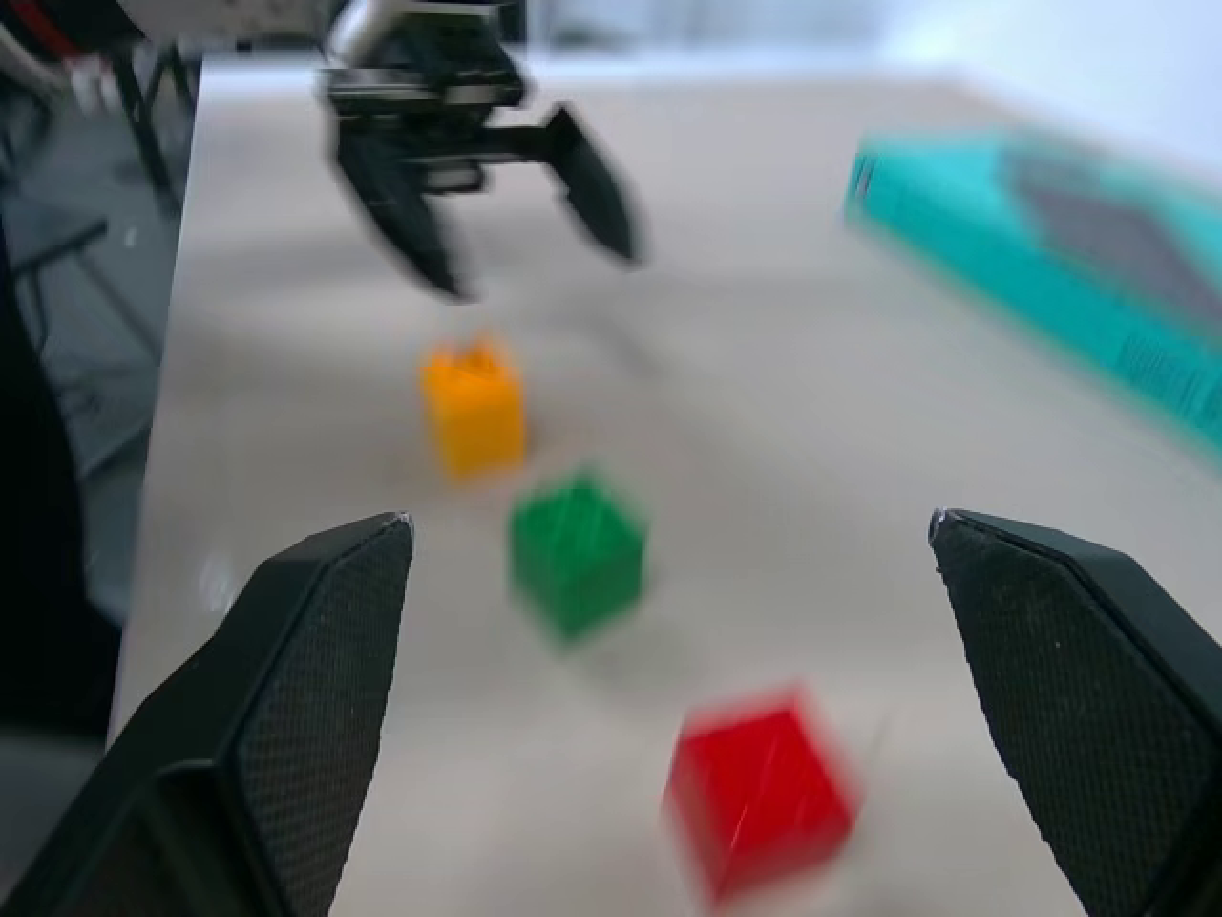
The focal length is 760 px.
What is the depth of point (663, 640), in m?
0.224
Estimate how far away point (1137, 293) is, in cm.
34.3
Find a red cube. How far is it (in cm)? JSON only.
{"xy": [760, 797], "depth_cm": 14.9}
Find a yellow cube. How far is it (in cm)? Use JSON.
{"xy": [472, 386], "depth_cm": 25.9}
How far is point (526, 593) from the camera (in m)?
0.230
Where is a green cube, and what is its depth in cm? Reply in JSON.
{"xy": [575, 543], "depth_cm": 20.4}
